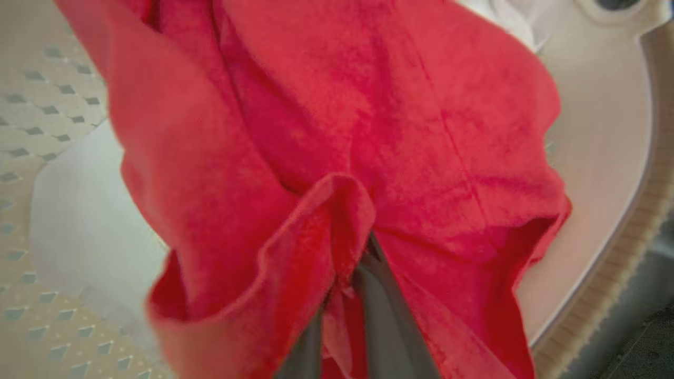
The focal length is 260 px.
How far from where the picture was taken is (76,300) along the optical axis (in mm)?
135

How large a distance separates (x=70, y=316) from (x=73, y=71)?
12.8 centimetres

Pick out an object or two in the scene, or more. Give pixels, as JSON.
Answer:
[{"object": "clothing", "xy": [326, 132]}]

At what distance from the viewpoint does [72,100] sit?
128mm

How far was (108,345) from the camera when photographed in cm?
13.4

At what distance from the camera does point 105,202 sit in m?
0.149

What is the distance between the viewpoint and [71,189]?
0.142 metres

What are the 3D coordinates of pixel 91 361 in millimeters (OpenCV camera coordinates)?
(-125, 82, 121)

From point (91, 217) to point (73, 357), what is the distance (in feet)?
0.248

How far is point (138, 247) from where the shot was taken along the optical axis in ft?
0.507

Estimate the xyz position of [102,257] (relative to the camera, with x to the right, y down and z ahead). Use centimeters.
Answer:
(-14.0, 3.3, 14.6)

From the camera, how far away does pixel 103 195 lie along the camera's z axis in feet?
0.489

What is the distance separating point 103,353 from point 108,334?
12 mm

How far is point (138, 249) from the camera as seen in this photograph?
15.4 cm
